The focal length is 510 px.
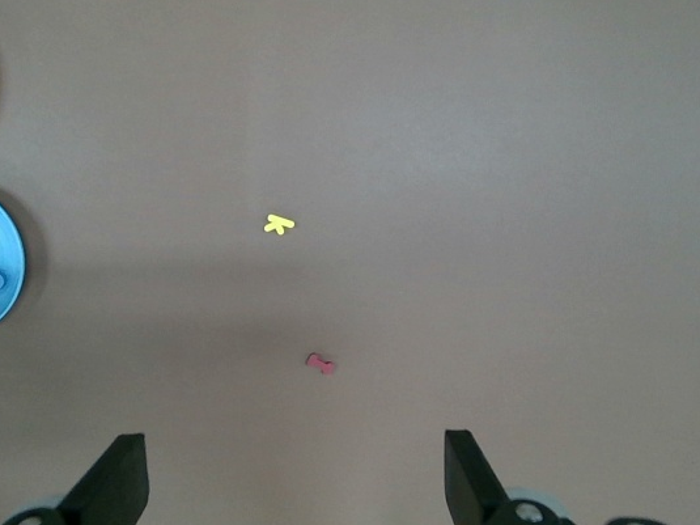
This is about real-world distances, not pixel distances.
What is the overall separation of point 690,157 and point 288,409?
1.933 feet

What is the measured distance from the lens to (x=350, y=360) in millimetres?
653

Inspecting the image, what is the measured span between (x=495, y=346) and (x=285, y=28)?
0.470 meters

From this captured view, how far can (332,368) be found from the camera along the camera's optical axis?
65.2 cm

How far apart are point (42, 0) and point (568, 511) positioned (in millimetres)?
931

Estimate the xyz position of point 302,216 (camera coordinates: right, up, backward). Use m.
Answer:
(-0.059, 0.057, -0.627)

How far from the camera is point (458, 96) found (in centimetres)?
61.1

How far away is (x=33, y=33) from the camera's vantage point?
58.9 centimetres

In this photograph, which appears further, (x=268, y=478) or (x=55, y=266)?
(x=268, y=478)

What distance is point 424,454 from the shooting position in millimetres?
674

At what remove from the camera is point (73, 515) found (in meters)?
0.111

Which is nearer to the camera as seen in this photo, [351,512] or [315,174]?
[315,174]

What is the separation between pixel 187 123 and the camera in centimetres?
60.8

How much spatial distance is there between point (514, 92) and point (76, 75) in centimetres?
53.2

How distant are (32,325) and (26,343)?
0.026 metres

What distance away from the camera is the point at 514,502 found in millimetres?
109

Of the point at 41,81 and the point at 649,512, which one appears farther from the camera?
the point at 649,512

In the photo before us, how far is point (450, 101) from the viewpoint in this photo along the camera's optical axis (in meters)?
0.611

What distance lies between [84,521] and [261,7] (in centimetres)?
60.3

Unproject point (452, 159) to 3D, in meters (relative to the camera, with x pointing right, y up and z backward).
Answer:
(0.124, 0.126, -0.621)

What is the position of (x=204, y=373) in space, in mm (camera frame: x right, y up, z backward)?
(-189, -145, -652)
